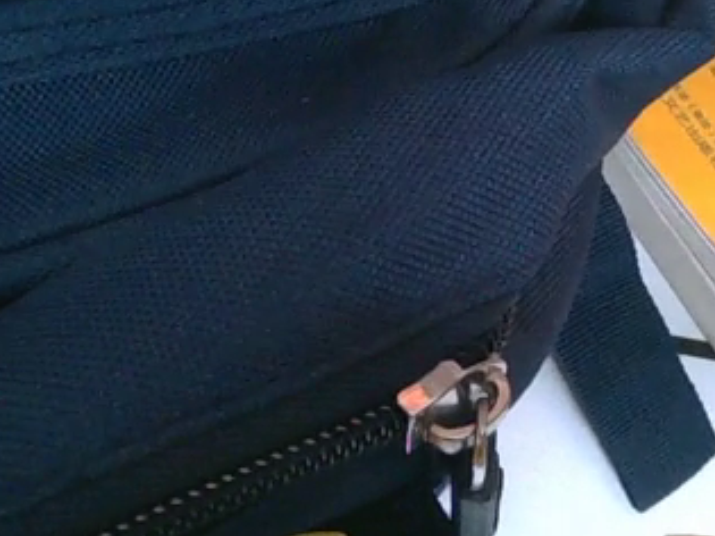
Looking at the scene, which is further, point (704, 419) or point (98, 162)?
point (704, 419)

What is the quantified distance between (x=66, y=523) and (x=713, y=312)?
0.468 feet

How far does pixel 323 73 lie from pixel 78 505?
61 millimetres

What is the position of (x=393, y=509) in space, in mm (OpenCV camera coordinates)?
(4, 29, 107)

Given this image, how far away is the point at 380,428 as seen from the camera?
0.095 meters

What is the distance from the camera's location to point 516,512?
175 mm

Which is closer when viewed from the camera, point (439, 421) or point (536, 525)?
point (439, 421)

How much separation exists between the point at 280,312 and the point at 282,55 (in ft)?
0.134

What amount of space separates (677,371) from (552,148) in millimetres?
101

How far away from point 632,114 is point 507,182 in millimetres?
28

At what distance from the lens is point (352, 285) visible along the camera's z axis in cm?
9.3

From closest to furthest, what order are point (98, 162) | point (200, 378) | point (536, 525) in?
point (200, 378) < point (98, 162) < point (536, 525)

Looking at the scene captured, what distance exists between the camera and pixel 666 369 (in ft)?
0.596

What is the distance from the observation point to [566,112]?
3.97 inches

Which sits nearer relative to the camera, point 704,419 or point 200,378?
point 200,378

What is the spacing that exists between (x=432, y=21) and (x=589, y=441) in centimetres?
9.8

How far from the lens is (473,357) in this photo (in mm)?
96

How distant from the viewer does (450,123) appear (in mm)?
97

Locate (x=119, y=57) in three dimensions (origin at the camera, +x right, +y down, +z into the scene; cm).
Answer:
(-2.8, -2.5, 11.0)

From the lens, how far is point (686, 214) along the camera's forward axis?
0.177m

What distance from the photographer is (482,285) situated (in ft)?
0.314

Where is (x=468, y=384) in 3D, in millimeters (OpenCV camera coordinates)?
(12, 12, 94)

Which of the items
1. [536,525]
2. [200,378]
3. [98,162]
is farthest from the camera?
[536,525]
